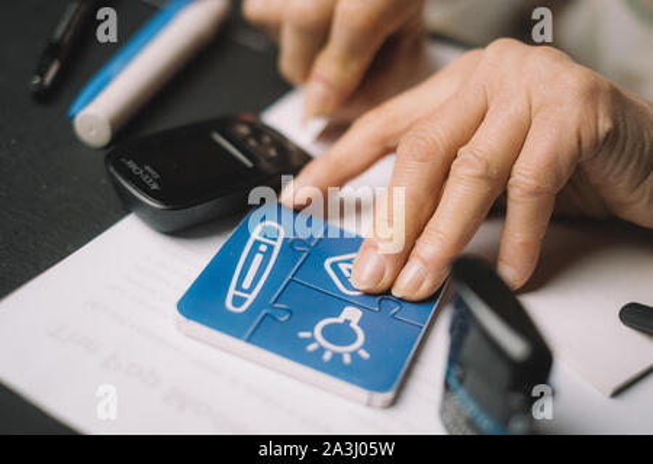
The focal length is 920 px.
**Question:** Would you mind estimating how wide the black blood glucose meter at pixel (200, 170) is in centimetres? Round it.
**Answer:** 4 centimetres

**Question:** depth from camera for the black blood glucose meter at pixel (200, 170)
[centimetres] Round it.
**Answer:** 40 centimetres

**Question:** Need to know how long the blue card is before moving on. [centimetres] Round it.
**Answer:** 9 centimetres

